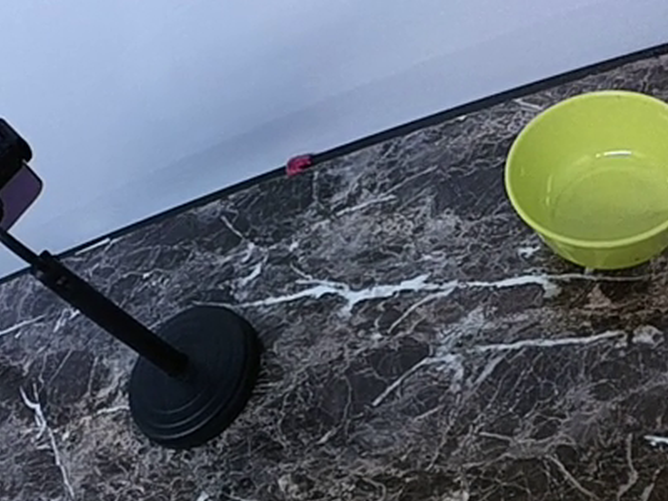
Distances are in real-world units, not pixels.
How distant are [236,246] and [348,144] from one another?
5.19 inches

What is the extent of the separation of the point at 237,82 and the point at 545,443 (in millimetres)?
359

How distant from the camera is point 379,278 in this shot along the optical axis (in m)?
0.38

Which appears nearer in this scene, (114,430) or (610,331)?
(610,331)

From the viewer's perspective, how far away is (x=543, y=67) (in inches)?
17.04

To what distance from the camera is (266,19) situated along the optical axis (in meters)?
0.41

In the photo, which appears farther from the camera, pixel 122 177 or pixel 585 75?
pixel 122 177

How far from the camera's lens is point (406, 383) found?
324 millimetres

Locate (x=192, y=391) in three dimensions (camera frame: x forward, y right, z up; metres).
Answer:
(0.372, -0.095, -0.096)

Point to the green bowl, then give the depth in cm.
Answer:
(603, 176), 32.1 cm

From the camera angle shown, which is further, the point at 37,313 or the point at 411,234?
the point at 37,313

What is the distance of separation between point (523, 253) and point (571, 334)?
65 mm

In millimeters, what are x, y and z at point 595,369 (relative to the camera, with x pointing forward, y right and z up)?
(275, 137, -61)

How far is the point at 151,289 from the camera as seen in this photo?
1.614 ft

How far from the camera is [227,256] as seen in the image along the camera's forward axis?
1.532 ft

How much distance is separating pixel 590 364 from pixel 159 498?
285 mm

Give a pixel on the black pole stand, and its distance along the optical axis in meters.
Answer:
[196, 373], 0.380 meters

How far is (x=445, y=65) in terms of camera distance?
1.439ft

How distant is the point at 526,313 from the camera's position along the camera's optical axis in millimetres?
314
